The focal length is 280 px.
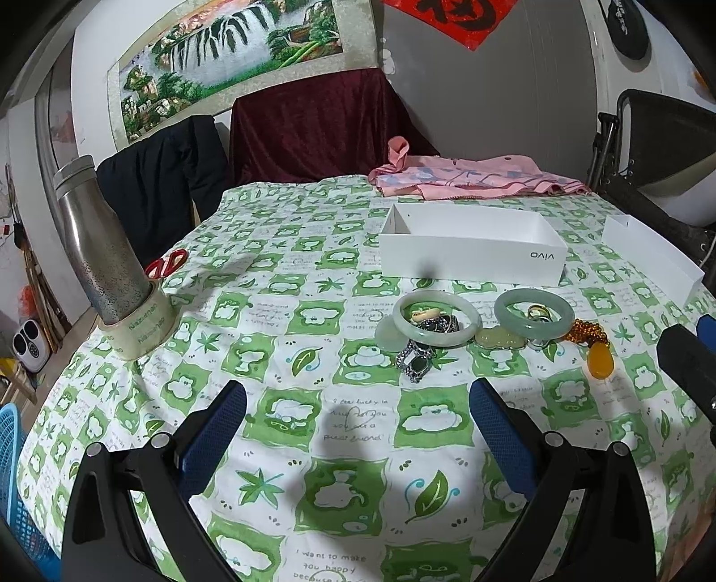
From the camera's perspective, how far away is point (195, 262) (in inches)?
14.63

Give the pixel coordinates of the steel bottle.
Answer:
[96, 250]

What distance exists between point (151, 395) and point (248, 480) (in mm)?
125

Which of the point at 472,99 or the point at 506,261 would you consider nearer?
the point at 506,261

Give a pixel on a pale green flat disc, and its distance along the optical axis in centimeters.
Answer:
(388,337), 20.6 centimeters

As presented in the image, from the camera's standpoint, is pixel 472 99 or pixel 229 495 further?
pixel 472 99

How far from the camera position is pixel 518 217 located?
0.916 feet

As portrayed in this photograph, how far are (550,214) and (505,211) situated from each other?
192 mm

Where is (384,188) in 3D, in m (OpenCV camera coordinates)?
(0.046, -0.213, 0.472)

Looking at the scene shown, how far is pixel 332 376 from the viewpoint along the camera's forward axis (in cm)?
18.3

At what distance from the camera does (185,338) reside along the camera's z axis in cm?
22.7

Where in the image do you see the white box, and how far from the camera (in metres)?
(470, 257), 0.235 metres

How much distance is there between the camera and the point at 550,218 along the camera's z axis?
0.36 m

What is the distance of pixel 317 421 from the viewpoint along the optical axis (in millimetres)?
155

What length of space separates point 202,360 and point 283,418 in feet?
0.32

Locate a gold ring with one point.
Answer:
[537, 310]

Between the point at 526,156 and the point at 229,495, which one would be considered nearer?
the point at 229,495

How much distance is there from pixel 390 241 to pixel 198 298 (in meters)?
0.23

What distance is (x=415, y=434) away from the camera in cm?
14.1

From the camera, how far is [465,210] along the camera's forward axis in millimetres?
287

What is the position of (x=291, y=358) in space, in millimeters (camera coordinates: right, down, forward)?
(-51, 40, 199)
